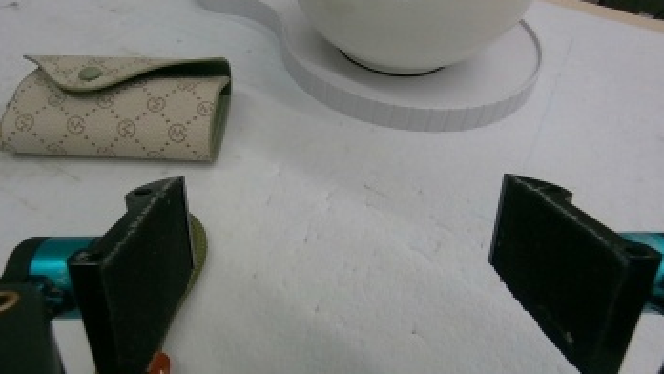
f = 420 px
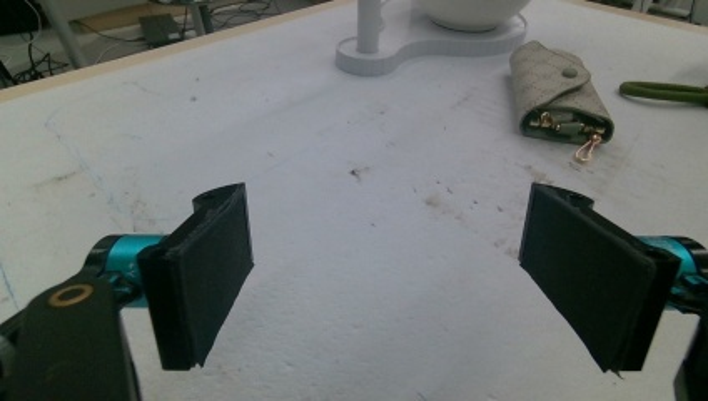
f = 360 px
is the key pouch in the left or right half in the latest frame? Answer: Right.
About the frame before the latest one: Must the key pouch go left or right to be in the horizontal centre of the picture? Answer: Right.
